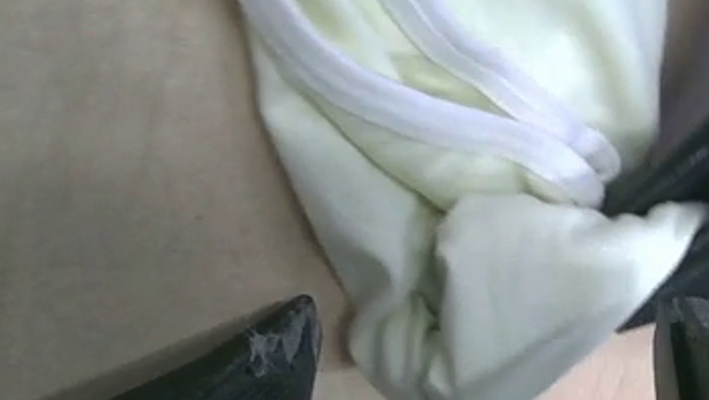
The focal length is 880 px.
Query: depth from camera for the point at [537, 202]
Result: 155 millimeters
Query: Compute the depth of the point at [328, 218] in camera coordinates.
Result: 147 millimeters
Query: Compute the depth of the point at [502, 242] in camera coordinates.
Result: 147 millimeters
